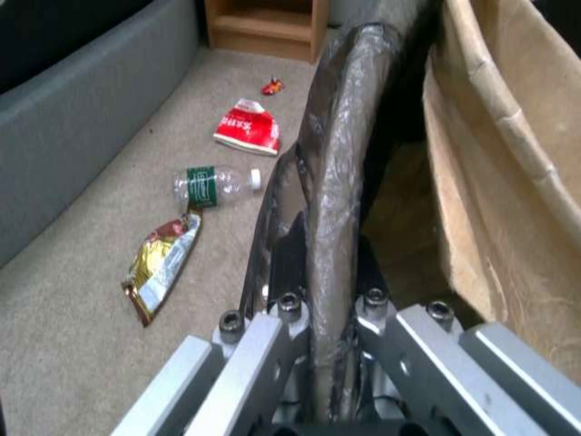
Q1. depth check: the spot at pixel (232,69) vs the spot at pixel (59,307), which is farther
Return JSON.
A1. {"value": "spot at pixel (232,69)"}

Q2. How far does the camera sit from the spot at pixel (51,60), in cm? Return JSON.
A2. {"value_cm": 54.8}

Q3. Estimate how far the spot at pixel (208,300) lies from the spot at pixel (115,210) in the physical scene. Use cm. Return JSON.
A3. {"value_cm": 27.3}

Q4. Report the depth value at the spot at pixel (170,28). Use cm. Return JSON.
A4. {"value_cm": 84.8}

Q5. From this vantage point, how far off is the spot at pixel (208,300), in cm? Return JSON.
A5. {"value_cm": 50.4}

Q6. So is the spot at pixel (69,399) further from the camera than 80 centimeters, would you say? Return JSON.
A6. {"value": false}

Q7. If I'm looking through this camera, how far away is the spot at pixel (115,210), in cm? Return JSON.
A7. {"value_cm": 61.1}

